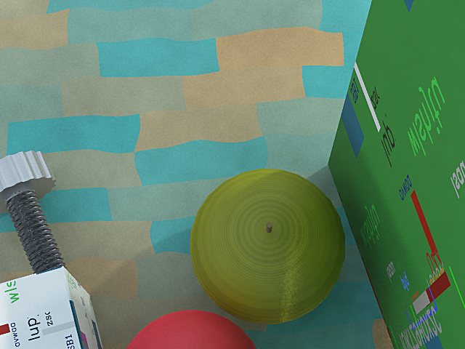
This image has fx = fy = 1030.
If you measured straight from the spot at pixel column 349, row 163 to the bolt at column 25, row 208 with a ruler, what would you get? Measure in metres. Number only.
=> 0.156
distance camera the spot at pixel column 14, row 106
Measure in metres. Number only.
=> 0.532
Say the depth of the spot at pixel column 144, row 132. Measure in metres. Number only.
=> 0.528
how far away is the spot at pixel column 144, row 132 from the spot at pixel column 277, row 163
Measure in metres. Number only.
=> 0.070
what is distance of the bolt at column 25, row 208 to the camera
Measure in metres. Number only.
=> 0.492
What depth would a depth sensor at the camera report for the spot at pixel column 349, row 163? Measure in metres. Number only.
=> 0.464
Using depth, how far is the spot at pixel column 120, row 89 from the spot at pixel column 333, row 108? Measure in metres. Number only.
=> 0.111
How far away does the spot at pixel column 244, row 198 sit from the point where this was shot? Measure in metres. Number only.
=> 0.453
